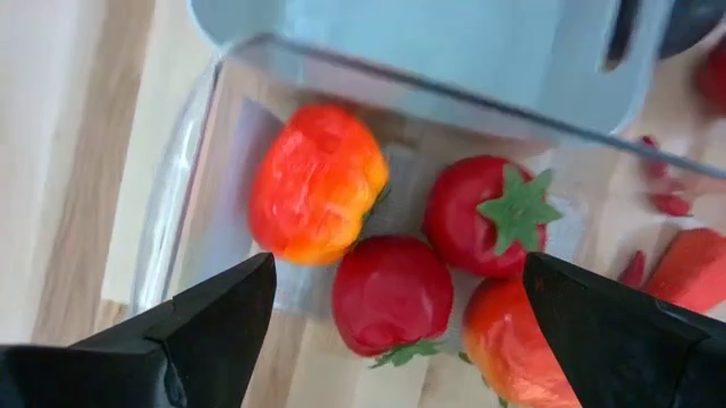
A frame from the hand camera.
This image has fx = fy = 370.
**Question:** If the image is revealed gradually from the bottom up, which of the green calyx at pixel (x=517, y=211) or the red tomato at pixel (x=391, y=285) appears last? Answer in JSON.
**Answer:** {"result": "the green calyx"}

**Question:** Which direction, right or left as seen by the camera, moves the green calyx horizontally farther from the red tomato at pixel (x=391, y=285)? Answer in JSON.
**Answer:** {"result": "right"}

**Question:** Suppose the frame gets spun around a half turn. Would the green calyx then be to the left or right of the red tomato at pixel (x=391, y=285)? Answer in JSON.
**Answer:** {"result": "left"}

